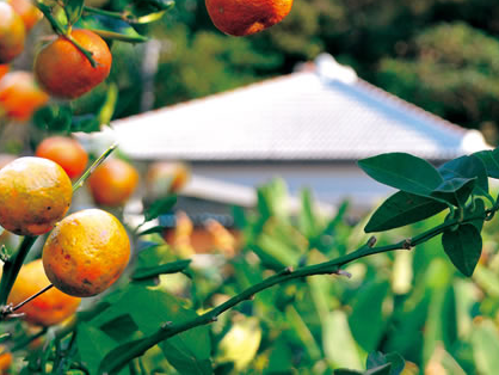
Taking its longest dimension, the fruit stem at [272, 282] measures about 18 cm.
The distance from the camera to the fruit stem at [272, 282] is 53 cm.
